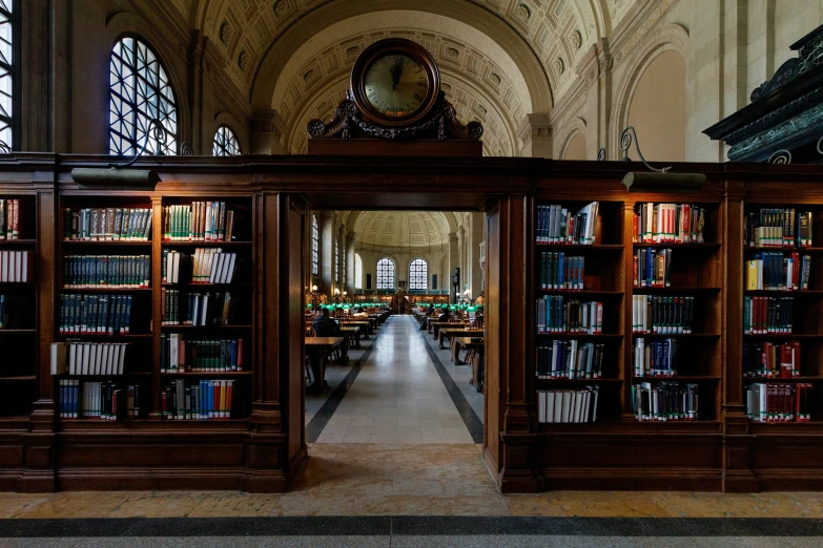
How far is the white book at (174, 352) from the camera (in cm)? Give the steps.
Edge pixels: (174, 333), (174, 371)
Actual size ≈ 35.5 cm
Size in the image = 371 − 333 = 38 px
Focal length ≈ 440 px
Distance = focal length × actual size ÷ size in the image = 440 × 35.5 ÷ 38 = 411.1 cm
